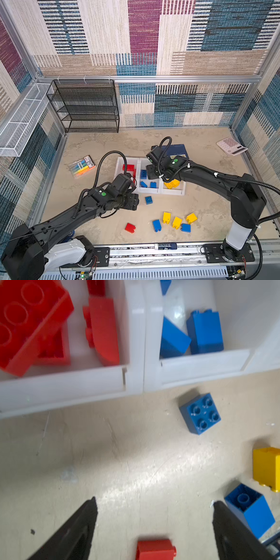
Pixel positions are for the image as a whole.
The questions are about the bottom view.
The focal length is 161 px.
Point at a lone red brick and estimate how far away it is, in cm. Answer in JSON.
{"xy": [155, 552], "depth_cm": 16.8}
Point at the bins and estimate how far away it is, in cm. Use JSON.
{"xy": [52, 391], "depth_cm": 11.5}
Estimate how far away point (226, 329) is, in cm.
18.1
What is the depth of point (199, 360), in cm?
14.0
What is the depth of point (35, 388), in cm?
11.1
